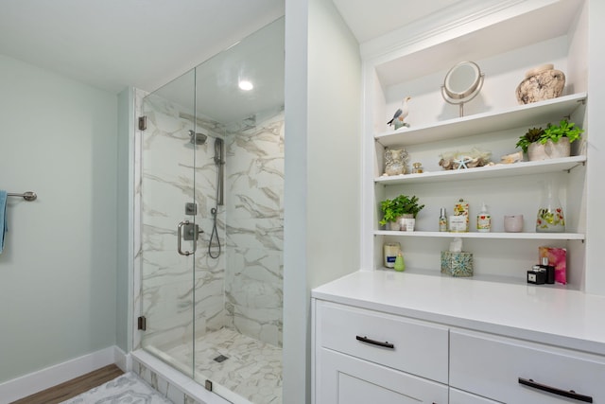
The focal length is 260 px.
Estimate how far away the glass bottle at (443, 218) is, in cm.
141.9
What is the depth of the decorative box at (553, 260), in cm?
117.9
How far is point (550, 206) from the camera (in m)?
1.198
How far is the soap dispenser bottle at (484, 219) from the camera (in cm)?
130.6
